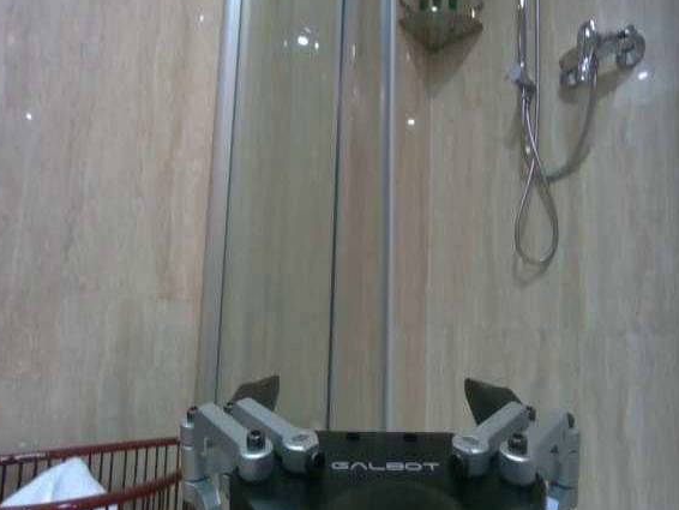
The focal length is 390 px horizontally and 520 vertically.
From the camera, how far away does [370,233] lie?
1.926ft

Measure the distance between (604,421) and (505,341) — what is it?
29.4 cm

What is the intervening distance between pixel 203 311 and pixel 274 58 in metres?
0.426

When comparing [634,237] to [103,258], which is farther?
[634,237]

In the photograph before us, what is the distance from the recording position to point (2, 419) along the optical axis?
2.037 feet

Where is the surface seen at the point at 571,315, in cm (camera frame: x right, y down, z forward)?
(65.5, 12.7, 106.2)

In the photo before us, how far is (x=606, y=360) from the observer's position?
0.989m

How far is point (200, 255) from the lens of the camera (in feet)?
2.767

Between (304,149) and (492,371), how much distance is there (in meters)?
0.833

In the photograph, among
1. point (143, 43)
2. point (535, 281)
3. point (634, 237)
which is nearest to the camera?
point (143, 43)

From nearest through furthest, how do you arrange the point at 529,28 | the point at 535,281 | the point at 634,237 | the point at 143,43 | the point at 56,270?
the point at 56,270 → the point at 143,43 → the point at 634,237 → the point at 535,281 → the point at 529,28

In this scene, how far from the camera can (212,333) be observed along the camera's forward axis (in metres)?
0.816

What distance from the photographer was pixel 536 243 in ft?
3.780

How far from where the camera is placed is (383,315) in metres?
0.559

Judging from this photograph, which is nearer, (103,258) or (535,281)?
(103,258)

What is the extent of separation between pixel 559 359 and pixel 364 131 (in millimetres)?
825

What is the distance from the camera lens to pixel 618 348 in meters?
0.976

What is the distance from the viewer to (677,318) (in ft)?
2.952

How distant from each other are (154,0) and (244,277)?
0.465 meters

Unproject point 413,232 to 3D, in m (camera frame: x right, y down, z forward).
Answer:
(0.264, -0.060, 1.366)

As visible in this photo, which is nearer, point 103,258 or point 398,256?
point 103,258

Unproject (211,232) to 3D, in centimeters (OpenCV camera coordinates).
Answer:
(-27.3, -3.7, 84.9)

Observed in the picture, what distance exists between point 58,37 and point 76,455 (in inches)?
21.19
